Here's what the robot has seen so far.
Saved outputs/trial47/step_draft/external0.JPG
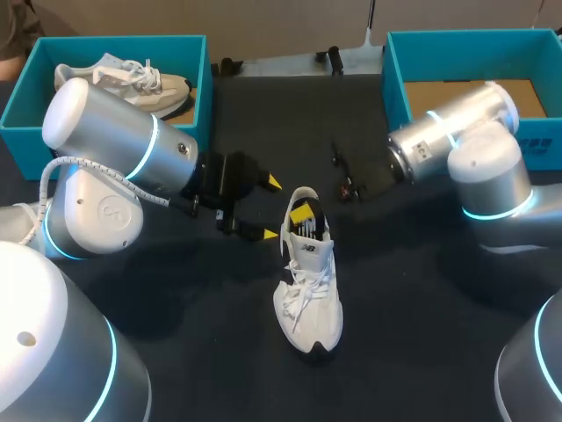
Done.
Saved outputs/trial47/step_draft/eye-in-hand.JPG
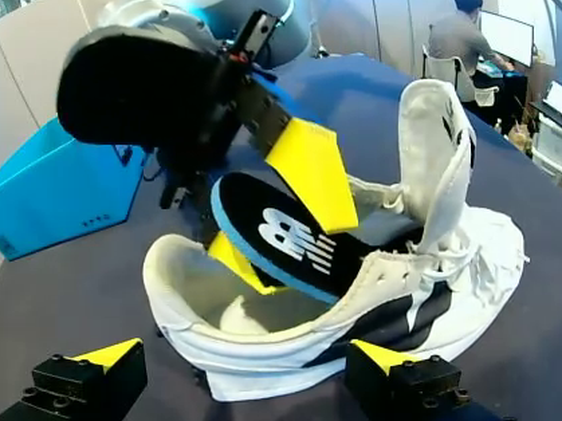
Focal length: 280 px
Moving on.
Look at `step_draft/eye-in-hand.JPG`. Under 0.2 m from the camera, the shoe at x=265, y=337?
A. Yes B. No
A

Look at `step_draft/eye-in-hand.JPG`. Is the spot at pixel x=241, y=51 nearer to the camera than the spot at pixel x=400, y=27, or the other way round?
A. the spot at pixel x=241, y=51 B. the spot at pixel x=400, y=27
A

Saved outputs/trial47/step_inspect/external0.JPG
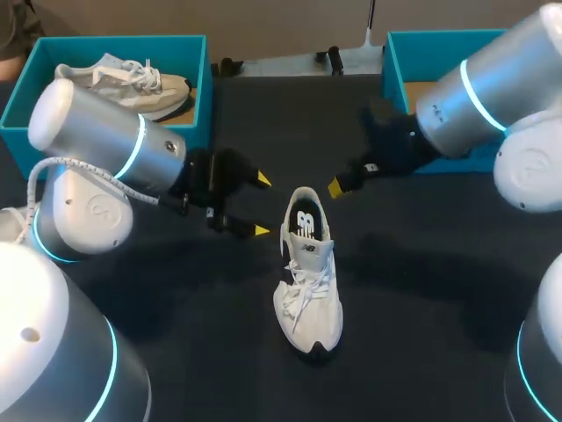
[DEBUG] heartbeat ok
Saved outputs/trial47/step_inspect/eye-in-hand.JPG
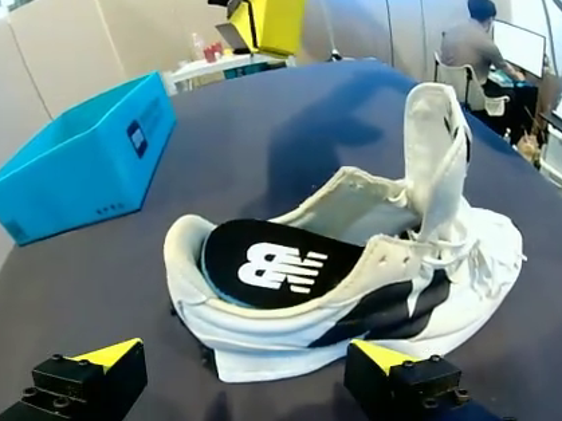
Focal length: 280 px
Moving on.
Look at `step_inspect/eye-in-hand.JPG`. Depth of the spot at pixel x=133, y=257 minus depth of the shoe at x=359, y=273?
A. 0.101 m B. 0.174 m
B

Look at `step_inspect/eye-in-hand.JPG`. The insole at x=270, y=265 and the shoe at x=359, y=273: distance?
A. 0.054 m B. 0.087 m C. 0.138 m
A

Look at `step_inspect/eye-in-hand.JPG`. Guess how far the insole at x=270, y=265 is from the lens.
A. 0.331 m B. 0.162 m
B

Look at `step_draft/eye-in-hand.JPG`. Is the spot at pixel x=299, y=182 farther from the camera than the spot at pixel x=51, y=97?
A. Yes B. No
B

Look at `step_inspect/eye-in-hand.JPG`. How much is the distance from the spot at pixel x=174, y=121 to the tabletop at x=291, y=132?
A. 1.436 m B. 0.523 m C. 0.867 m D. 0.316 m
D

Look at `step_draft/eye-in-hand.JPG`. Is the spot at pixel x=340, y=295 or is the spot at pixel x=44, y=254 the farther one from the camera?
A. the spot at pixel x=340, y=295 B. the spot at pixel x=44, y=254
B

